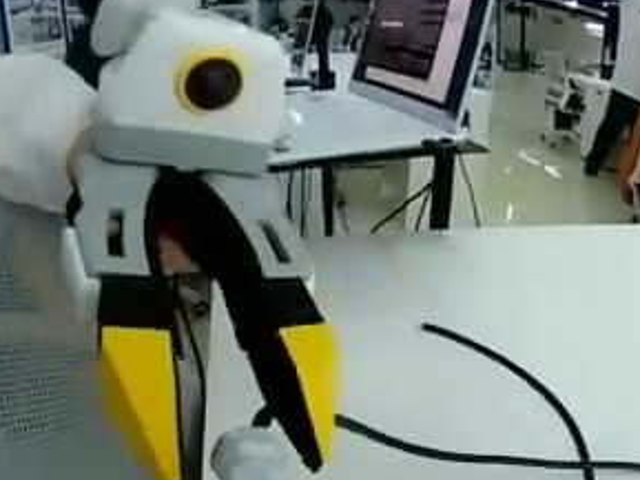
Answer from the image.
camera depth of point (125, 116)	16.4 cm
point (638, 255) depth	61.9 cm
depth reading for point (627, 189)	262.3 cm
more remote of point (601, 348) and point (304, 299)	point (601, 348)
